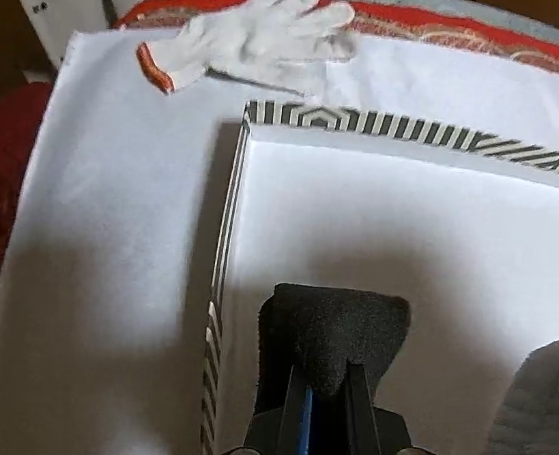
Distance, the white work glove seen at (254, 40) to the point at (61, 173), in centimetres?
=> Approx. 18.1 centimetres
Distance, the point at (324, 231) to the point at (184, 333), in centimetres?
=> Approx. 9.6 centimetres
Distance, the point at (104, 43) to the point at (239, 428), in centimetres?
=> Approx. 32.7 centimetres
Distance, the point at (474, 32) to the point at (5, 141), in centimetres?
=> Approx. 81.9 centimetres
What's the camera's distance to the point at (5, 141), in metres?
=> Approx. 0.700 metres
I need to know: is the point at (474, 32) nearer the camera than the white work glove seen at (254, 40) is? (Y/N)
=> N
